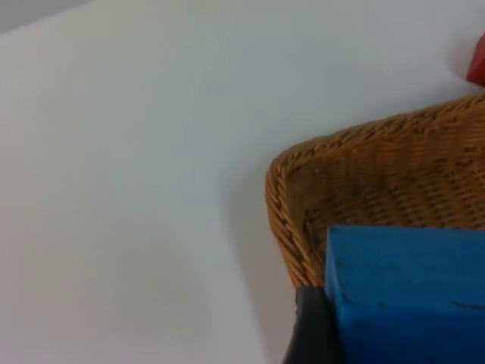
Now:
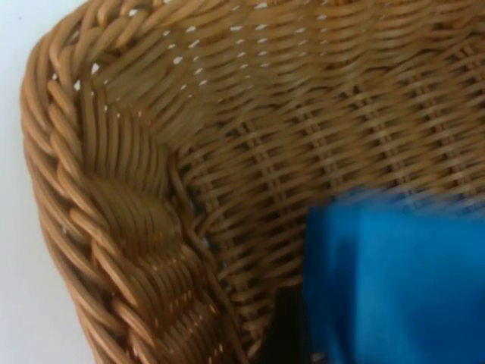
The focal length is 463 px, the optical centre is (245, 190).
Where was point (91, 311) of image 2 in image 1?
[292, 261]
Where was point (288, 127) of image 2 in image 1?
[361, 204]
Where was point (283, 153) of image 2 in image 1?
[358, 216]
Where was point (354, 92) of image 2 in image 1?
[395, 189]
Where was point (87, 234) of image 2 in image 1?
[291, 233]
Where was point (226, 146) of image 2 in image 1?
[331, 211]
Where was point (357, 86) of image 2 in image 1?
[396, 187]
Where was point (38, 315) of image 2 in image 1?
[238, 284]
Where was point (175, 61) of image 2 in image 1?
[317, 171]
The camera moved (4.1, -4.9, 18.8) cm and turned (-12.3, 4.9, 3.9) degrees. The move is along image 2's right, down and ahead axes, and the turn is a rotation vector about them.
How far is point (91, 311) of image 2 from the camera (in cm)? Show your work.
In image 1: (292, 261)
Lens distortion: small
With the camera's turn undone = (292, 261) rotated by (12.3, -4.9, -3.9) degrees = (253, 159)
Shift in x = 253 - 91 = 162 px
Pixels from centre = 253 - 245 = 8 px
Depth = (focal length * move right - pixels from centre * move ahead) / shift = (463 * 4.1 - 8 * 18.8) / 162 = (1898.3 - 150.4) / 162 = 1747.9 / 162 = 10.8 cm
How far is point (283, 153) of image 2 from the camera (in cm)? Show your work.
In image 1: (358, 216)
Lens distortion: small
With the camera's turn undone = (358, 216) rotated by (12.3, -4.9, -3.9) degrees = (316, 110)
Shift in y = 110 - 153 = -43 px
Pixels from centre = 110 - 190 = -80 px
Depth = (focal length * move down - pixels from centre * move ahead) / shift = (463 * (-4.9) - (-80) * 18.8) / (-43) = (-2268.7 - (-1504)) / (-43) = -764.7 / (-43) = 17.8 cm
